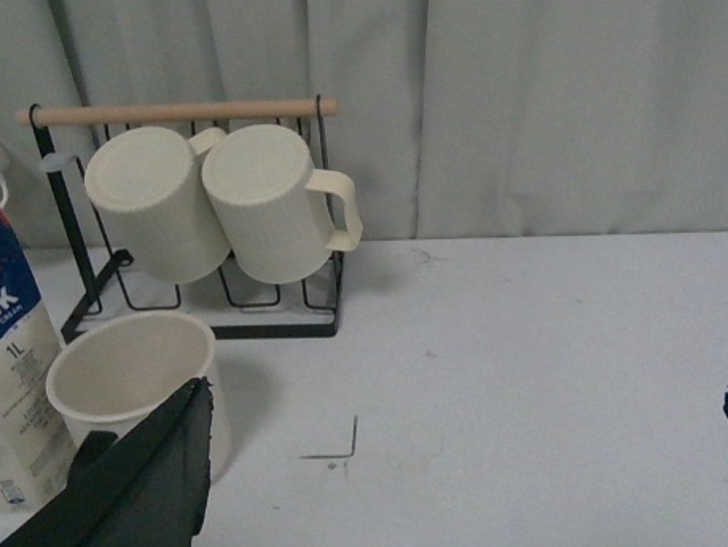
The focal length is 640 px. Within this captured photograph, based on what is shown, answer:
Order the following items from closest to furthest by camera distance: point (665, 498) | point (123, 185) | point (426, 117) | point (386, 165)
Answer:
point (665, 498) → point (123, 185) → point (426, 117) → point (386, 165)

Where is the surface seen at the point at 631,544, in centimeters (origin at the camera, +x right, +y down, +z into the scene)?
(15.1, 15.3, 35.7)

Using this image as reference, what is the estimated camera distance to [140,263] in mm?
483

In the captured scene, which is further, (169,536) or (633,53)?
(633,53)

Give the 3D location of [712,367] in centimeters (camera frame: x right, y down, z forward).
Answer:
(26.3, 7.1, 46.9)

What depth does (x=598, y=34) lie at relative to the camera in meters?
0.50

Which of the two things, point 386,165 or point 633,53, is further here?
point 386,165

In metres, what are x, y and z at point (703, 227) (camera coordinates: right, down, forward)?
(0.342, -0.046, 0.619)

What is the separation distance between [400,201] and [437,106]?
110mm

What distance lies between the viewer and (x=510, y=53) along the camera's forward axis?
49.9 cm

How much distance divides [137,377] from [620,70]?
17.50 inches

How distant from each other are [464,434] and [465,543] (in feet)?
0.26

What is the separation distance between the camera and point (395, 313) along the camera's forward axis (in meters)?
0.54

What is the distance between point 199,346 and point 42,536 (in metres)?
0.33

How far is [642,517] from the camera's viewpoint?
1.215 ft

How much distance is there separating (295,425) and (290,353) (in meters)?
0.08

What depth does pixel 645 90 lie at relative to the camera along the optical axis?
0.52 m

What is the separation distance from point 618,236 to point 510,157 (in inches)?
6.14

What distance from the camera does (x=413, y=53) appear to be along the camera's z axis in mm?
515

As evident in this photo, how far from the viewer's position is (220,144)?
442 mm

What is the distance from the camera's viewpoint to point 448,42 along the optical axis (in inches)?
19.41

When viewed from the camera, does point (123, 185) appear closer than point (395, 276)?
Yes

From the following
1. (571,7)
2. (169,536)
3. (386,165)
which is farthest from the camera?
(386,165)
